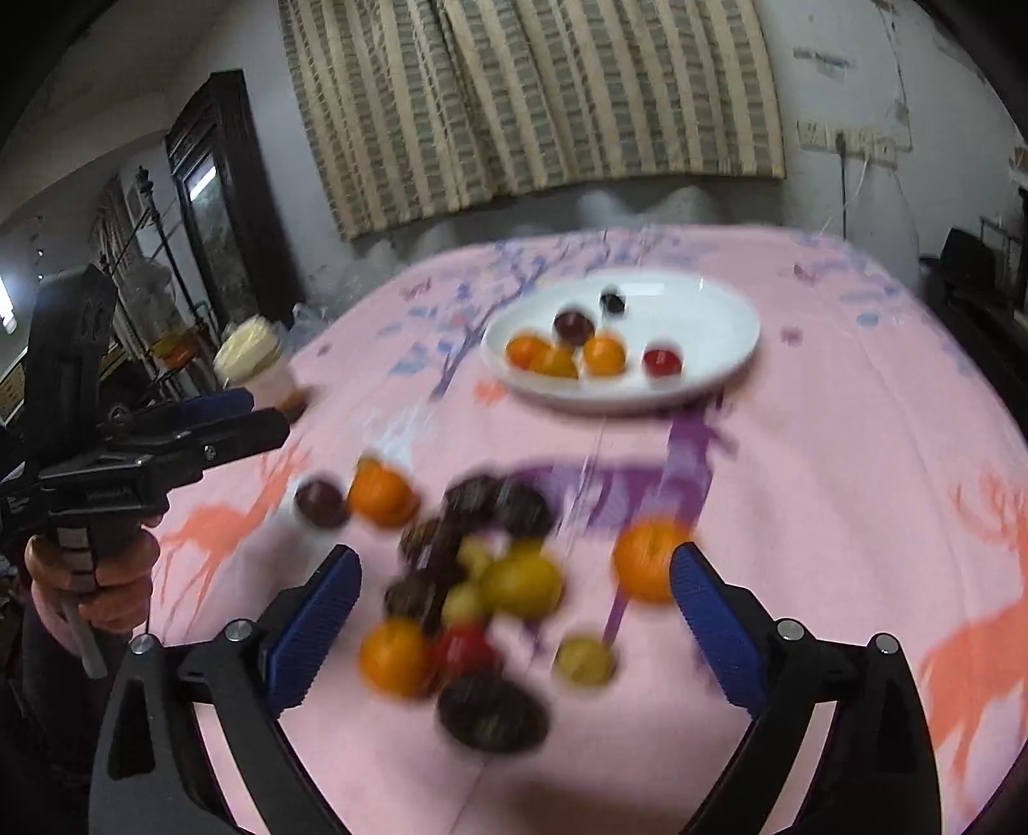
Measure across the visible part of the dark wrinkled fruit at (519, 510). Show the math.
Actual span ≈ 3.4 cm
Endpoints: (495, 505), (553, 517)
Span in the image = sqrt((553 - 495)^2 + (517 - 505)^2) = 59 px
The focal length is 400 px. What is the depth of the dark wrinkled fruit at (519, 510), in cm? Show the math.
Depth = focal length * actual span / span in the image = 400 * 3.4 / 59 = 23.1 cm
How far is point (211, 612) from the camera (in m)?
0.218
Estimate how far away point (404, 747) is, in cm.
13.8
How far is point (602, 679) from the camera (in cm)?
14.0
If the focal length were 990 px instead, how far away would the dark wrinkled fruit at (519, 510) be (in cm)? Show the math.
Depth = focal length * actual span / span in the image = 990 * 3.4 / 59 = 57.1 cm
